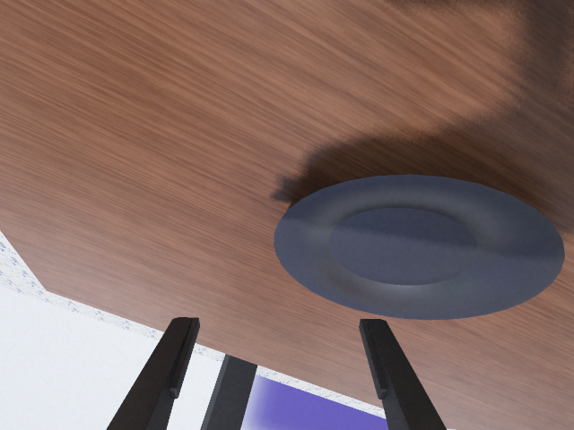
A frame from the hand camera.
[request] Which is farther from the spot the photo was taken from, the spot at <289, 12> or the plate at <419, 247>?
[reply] the plate at <419, 247>
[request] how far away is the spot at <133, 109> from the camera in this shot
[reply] 14.6 centimeters
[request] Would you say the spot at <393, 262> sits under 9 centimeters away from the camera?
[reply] no
